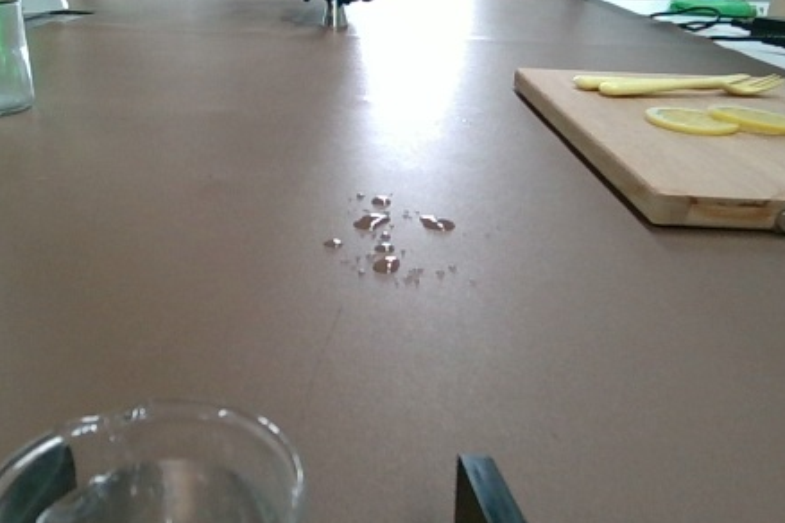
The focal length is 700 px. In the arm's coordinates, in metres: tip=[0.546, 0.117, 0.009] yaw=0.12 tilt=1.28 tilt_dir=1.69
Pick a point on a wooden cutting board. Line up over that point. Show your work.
Wooden cutting board: at (728, 181)
Where the gripper would land: (272, 513)
Gap right in the image ~ 0.231 m
Gap up in the image ~ 0.212 m
Image right, in the arm's axes = (cos(yaw), sin(yaw)) = (cos(0.12), sin(0.12)) = (0.993, 0.120)
Image up, in the arm's axes = (-sin(yaw), cos(yaw)) = (-0.120, 0.993)
Move = gap right * image right + gap up * image up = 0.231 * (0.993, 0.120) + 0.212 * (-0.120, 0.993) = (0.204, 0.238) m
New position = tip + move = (0.546, 0.117) + (0.204, 0.238) = (0.750, 0.355) m
Length of the move = sqrt(0.204**2 + 0.238**2) = 0.313 m
Lined up already (within 0.02 m)? 0.313 >= 0.02, so no
